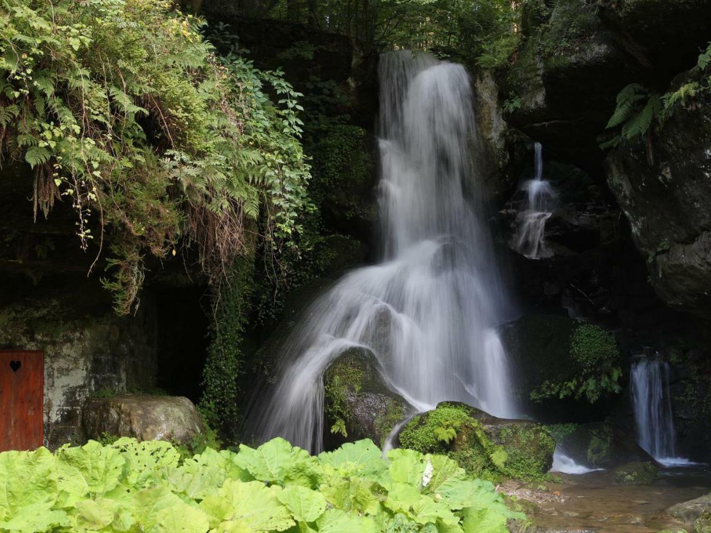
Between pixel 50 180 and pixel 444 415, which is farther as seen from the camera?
pixel 444 415

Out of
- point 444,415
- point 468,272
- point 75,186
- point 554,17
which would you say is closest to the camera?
point 75,186

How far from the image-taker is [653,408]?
452 inches

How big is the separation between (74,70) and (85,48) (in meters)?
0.34

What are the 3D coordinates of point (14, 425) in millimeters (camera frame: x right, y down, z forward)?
(-4358, 2039, 8414)

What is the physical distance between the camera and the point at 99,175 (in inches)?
245

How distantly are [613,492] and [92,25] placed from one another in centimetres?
790

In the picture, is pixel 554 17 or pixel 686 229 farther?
pixel 554 17

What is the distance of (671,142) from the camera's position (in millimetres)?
8050

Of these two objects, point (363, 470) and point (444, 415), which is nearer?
point (363, 470)

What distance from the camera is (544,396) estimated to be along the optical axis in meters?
10.8

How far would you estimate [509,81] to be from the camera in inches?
443

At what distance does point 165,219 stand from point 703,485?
24.9 ft

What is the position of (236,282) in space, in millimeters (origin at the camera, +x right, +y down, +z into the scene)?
(-1856, 254, 10260)

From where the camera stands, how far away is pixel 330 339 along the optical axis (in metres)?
10.4

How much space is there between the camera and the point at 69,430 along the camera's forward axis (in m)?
8.79

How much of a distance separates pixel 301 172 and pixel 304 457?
6.00m

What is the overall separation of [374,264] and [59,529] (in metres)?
11.5

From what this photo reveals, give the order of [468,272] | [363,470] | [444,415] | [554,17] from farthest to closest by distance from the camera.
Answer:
1. [468,272]
2. [554,17]
3. [444,415]
4. [363,470]

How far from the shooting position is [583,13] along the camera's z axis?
930 centimetres

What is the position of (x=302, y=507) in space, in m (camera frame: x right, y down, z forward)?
(-0.17, 0.80, 2.17)

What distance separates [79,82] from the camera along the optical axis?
622 centimetres

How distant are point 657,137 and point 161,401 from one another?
23.1 feet
